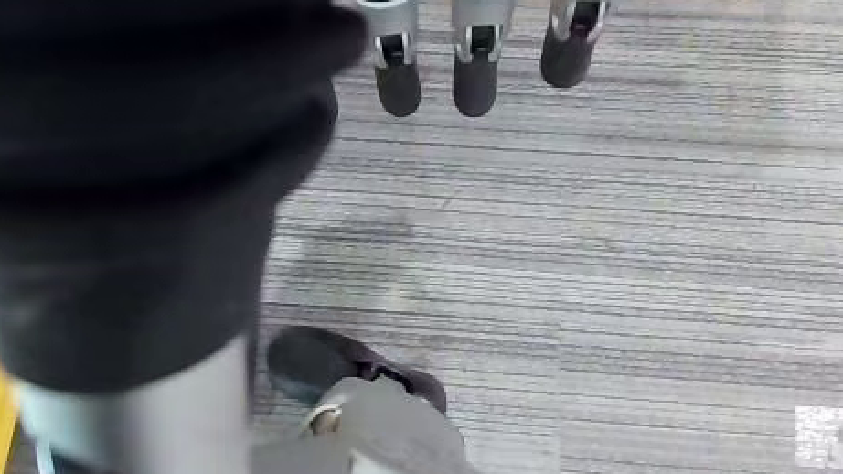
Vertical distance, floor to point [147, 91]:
24 in
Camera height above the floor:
26 in
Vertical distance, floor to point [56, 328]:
23 in
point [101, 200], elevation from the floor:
24 in
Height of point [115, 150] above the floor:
24 in
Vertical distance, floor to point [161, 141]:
24 in
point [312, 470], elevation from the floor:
16 in
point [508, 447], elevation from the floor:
0 in
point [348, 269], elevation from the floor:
0 in
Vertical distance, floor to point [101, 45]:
24 in
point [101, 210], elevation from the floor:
24 in
